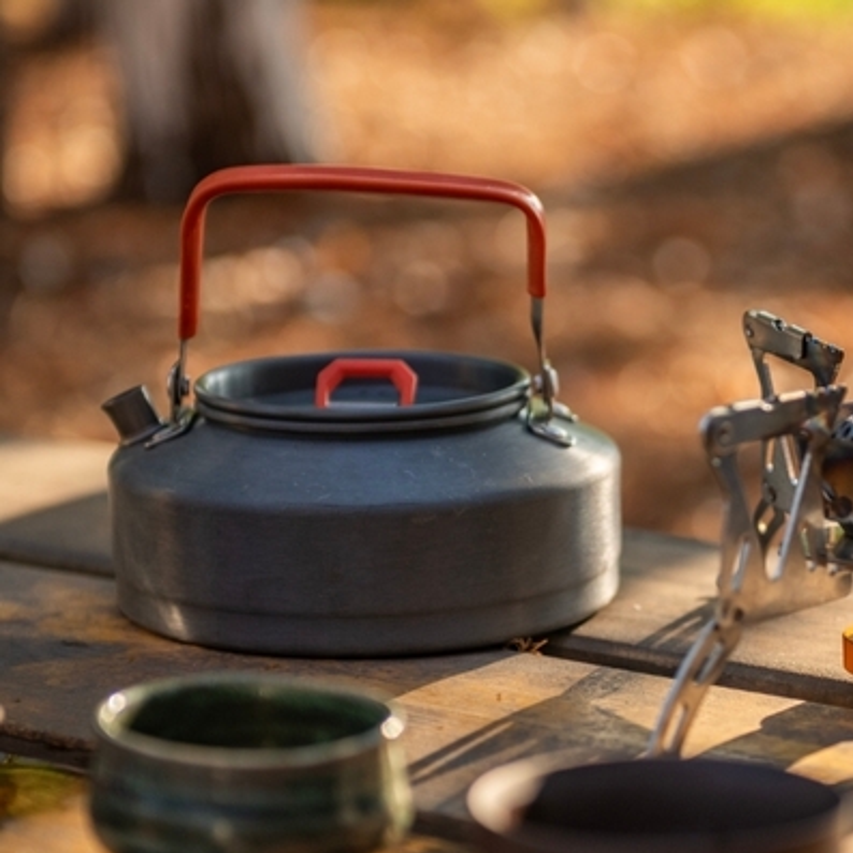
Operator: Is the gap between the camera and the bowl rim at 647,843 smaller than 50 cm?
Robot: No.
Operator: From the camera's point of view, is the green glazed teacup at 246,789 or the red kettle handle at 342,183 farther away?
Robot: The red kettle handle.
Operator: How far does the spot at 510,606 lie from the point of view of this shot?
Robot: Approx. 92.7 cm.
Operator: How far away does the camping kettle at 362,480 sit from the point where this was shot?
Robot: Approx. 90.4 cm.
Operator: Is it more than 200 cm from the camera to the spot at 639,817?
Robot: No.
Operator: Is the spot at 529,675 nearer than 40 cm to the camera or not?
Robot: No.
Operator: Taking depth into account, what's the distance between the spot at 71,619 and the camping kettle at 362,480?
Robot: Approx. 12.9 cm.
